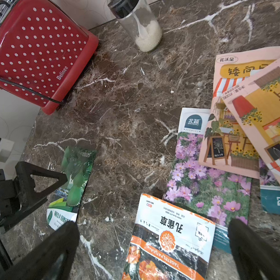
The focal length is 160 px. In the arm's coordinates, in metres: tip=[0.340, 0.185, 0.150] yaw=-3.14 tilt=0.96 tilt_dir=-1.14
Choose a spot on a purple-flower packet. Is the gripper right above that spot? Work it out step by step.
Purple-flower packet: pixel (207, 184)
Going straight down, the gripper lands at: (205, 217)
Offset right in the image ≈ 0.006 m
Offset up in the image ≈ 0.038 m
Image right, in the arm's axes = (cos(yaw), sin(yaw)) = (cos(-3.14), sin(-3.14)) = (-1.000, -0.002)
Image up, in the arm's axes = (-sin(yaw), cos(yaw)) = (0.002, -1.000)
Move = offset right × image right + offset up × image up = 0.006 × (-1.000, -0.002) + 0.038 × (0.002, -1.000) = (-0.006, -0.038) m
New position = tip + move = (0.340, 0.185) + (-0.006, -0.038) = (0.334, 0.147) m
Length of the move = √((-0.006)² + (-0.038)²) = 0.038 m
Lined up (within 0.02 m)? 0.038 ≥ 0.02, so no
